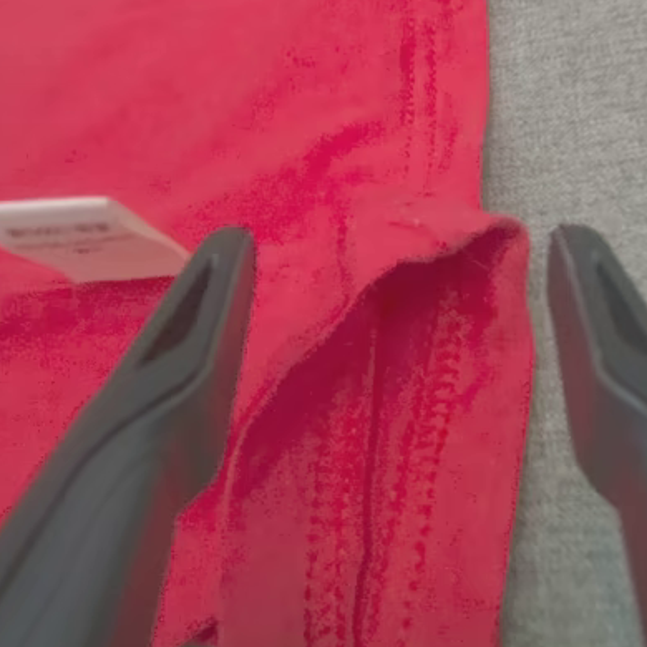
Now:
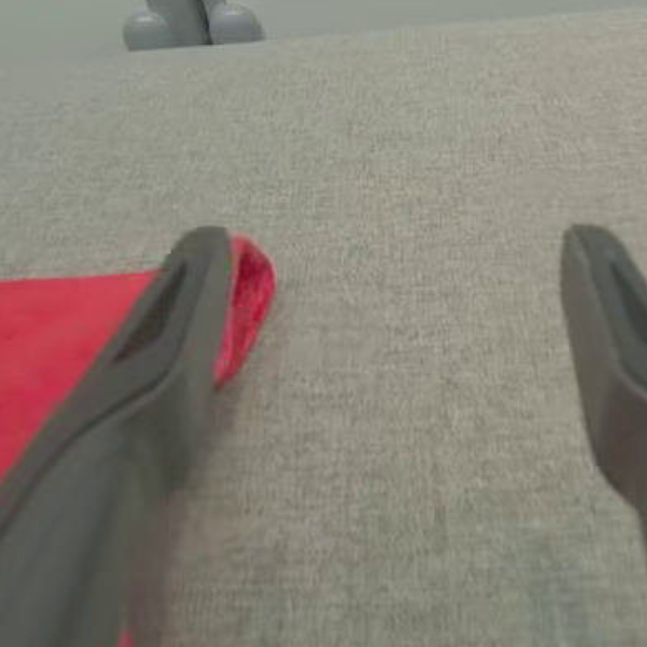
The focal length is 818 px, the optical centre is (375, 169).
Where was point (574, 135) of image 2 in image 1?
out of view
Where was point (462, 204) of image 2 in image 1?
out of view
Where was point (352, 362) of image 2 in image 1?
out of view
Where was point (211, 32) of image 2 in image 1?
out of view
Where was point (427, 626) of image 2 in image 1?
out of view
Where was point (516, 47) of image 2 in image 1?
out of view
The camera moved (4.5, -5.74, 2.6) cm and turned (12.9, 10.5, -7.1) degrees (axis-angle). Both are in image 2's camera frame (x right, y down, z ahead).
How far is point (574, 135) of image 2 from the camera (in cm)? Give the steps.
In image 1: out of view, so can't triangulate
Depth by eye ≈ 25.0 cm
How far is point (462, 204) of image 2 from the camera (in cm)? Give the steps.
In image 1: out of view, so can't triangulate
Depth by eye ≈ 22.6 cm
